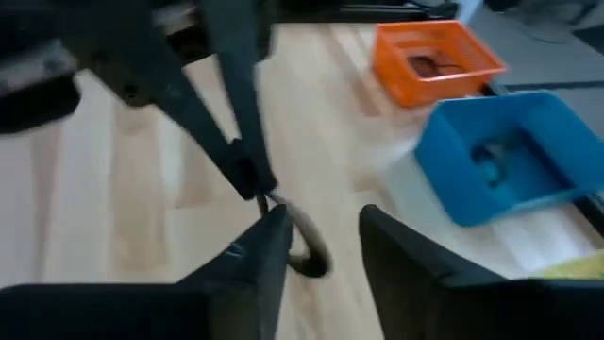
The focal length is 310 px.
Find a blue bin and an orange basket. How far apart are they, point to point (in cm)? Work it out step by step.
Blue bin: pixel (511, 151), depth ≈ 39.1 cm
Orange basket: pixel (435, 64), depth ≈ 45.7 cm
Difference in the image plane ≈ 15.0 cm
Depth difference = 45.7 − 39.1 = 6.6 cm
Total distance = √(difference in the image plane² + depth difference²) = √(15.0² + 6.6²) = 16.4 cm
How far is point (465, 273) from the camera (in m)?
0.061
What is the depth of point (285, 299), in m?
0.244
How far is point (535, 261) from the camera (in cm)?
30.8
